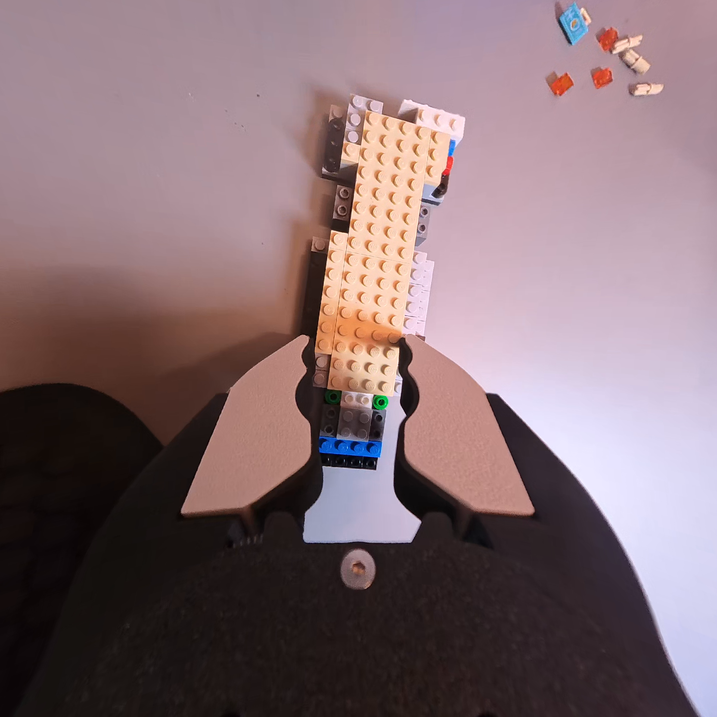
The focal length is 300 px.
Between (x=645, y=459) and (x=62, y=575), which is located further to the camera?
(x=645, y=459)

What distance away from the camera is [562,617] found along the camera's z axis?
4.4 cm

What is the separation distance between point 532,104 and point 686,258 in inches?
5.49

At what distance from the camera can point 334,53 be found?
152mm

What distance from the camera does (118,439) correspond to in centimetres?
13.3

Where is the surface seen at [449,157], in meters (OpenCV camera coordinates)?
(0.046, -0.100, 0.150)

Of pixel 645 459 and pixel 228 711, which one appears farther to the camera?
pixel 645 459

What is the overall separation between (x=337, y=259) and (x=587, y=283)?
0.156 meters

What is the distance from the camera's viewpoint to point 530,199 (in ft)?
0.571

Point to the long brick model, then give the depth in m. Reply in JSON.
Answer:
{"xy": [382, 248], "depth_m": 0.142}

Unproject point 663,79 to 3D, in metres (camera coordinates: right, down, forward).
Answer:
(0.187, -0.171, 0.184)

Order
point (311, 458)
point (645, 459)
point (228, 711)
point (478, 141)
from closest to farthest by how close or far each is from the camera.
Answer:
point (228, 711), point (311, 458), point (478, 141), point (645, 459)

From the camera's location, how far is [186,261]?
14.6cm

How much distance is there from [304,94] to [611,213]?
0.622 ft

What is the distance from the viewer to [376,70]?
156mm

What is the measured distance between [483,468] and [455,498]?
1.1 centimetres

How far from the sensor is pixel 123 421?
0.450 ft

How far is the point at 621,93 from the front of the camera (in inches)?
7.09
